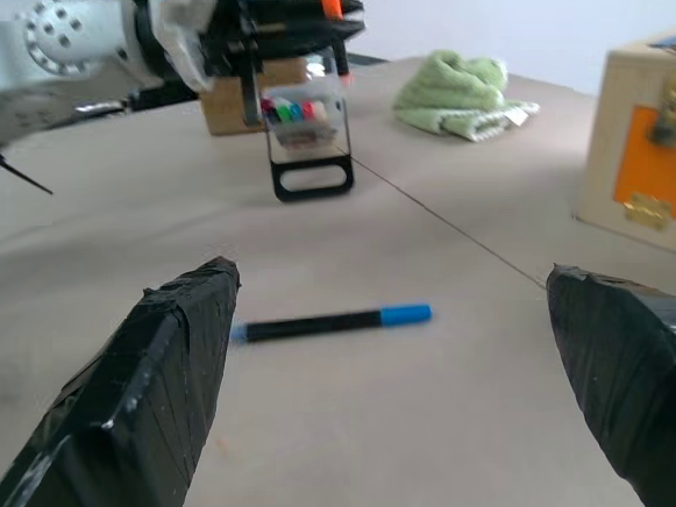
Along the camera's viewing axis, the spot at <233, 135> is 61.6 centimeters out.
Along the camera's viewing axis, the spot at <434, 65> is 53.2 centimeters out.
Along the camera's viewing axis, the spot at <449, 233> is 37.7 centimeters out.
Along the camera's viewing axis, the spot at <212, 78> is 31.8 centimeters out.
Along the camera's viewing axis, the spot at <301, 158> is 44.8 centimeters out.
